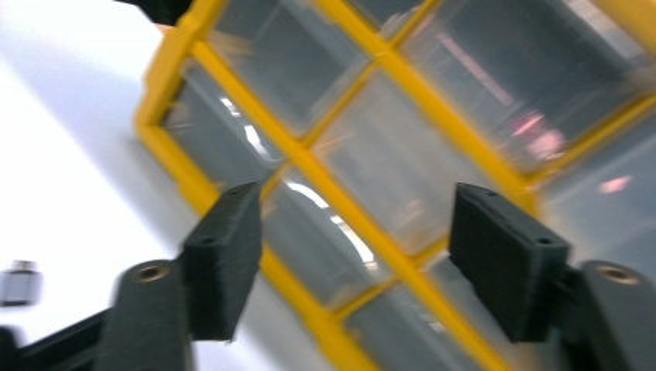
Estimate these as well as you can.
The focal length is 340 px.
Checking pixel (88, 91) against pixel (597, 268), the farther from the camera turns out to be pixel (88, 91).
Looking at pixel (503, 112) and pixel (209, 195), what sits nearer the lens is pixel (503, 112).
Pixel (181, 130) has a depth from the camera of 30.5 cm.
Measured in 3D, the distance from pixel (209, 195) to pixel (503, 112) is 23.8 cm.
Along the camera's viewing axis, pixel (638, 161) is 18.3 cm out.
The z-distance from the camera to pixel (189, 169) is 30.2 cm.
